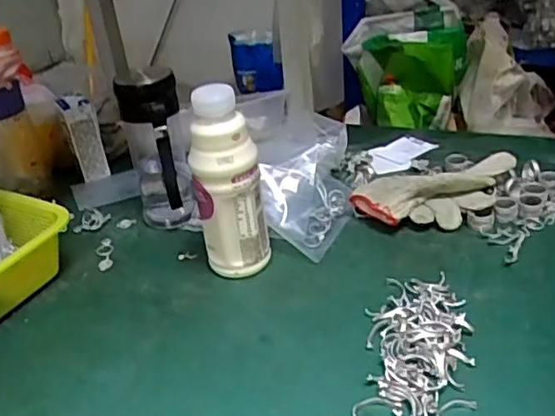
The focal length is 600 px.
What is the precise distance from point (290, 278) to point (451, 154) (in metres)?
0.311

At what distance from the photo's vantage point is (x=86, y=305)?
61.7 centimetres

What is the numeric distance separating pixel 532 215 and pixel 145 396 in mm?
448

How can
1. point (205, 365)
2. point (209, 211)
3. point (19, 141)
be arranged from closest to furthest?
1. point (205, 365)
2. point (209, 211)
3. point (19, 141)

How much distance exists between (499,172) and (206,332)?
39.2 centimetres

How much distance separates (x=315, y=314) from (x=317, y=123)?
0.313 m

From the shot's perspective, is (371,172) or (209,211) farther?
(371,172)

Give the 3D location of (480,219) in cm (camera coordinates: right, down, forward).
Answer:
(22.0, 1.2, 65.2)

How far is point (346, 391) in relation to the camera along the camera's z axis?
48.6 centimetres

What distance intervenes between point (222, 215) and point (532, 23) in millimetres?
1466

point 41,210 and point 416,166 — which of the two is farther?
point 416,166

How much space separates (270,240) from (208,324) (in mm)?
136

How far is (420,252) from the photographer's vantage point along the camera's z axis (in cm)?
64.6

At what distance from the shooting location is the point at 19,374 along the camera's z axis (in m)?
0.542

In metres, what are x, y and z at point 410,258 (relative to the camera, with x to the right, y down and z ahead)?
(0.140, 0.053, 0.634)

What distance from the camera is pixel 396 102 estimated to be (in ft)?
6.029

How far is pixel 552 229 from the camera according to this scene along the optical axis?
648 millimetres

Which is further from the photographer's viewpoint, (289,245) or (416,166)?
(416,166)

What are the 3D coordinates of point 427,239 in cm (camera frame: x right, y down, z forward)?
(16.5, 3.4, 66.1)

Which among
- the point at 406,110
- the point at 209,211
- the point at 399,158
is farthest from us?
the point at 406,110

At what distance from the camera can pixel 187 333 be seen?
560mm

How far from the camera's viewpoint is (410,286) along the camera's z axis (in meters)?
0.581

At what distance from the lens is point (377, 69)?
1.852 m
